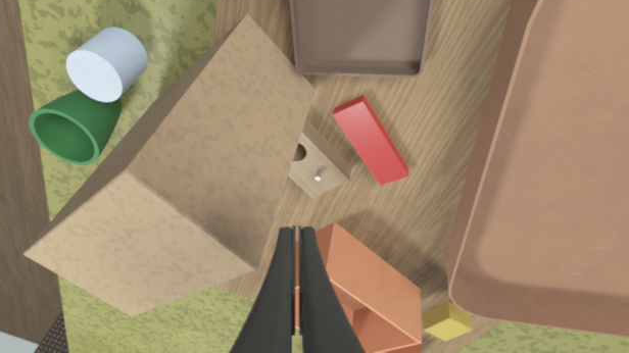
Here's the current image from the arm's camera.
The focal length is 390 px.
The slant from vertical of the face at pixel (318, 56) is 90°.
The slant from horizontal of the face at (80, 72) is 0°.
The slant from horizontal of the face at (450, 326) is 1°.
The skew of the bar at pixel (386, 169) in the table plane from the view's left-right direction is 57°.
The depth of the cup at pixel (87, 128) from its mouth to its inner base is 0.042 m.
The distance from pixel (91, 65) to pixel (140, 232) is 0.146 m.
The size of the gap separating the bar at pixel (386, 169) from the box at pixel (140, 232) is 0.019 m.
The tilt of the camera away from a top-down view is 44°.
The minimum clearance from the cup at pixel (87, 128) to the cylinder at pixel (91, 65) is 0.013 m.
